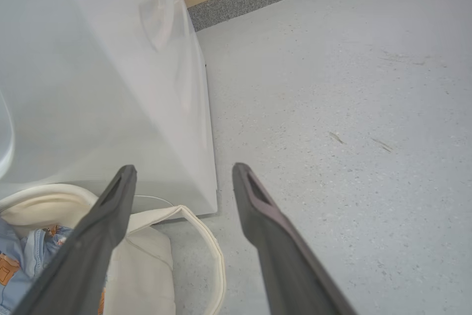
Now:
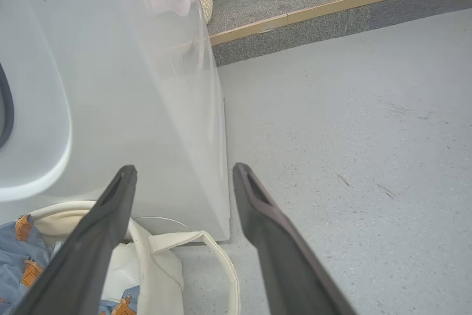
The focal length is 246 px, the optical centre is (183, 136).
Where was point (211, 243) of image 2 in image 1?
[192, 218]
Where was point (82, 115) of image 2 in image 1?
[10, 82]
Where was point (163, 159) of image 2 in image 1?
[122, 129]
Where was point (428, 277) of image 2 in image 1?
[431, 232]
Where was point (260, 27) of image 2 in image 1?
out of view
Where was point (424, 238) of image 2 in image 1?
[424, 191]
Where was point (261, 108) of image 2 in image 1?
[246, 70]
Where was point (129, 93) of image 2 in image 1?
[56, 46]
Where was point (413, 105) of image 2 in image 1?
[408, 51]
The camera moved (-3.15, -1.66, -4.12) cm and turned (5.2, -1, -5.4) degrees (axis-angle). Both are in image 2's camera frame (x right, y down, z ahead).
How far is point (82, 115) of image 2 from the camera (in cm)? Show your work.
In image 1: (10, 82)
Lens distortion: small
Without the rotation = (10, 82) rotated by (-5.2, 1, 5.4) degrees = (24, 90)
Disparity in x = 24 - 82 = -58 px
Pixels from centre = 24 - 183 = -159 px
Depth = (focal length * move right - pixels from centre * move ahead) / disparity = (246 * (-3.15) - (-159) * (-4.12)) / (-58) = (-774.9 - 655.08) / (-58) = -1429.98 / (-58) = 24.7 cm
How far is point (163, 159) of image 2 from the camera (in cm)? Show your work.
In image 1: (122, 129)
Lens distortion: small
Without the rotation = (122, 129) rotated by (-5.2, 1, 5.4) degrees = (126, 146)
Disparity in x = 126 - 163 = -37 px
Pixels from centre = 126 - 183 = -57 px
Depth = (focal length * move right - pixels from centre * move ahead) / disparity = (246 * (-3.15) - (-57) * (-4.12)) / (-37) = (-774.9 - 234.84) / (-37) = -1009.74 / (-37) = 27.3 cm
